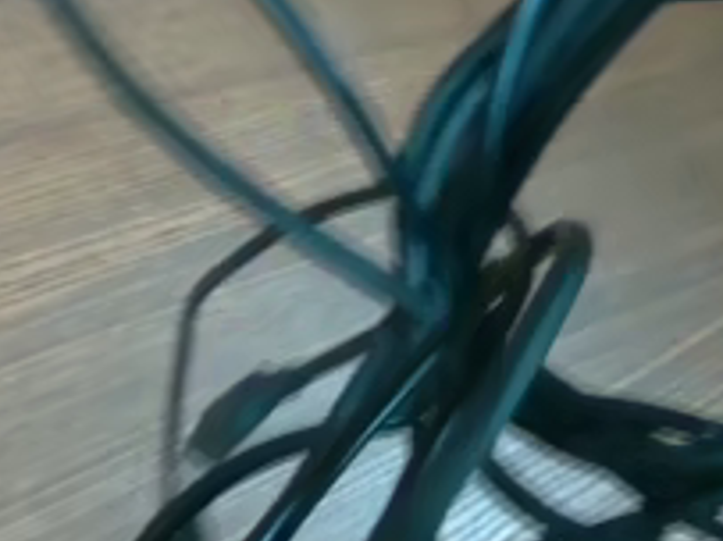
The camera is separated from the spot at x=639, y=215 by 52.9 centimetres.
The camera is separated from the spot at x=685, y=12 by 60.9 centimetres.
The camera is separated from the spot at x=446, y=261 by 13.6 centimetres.
The camera is separated from the spot at x=158, y=396 by 38.4 centimetres.
The camera is separated from the spot at x=115, y=339 by 38.4 centimetres.
The camera is separated from the spot at x=62, y=222 by 39.1 centimetres.
The spot at x=660, y=62 sits 58.2 centimetres from the camera.
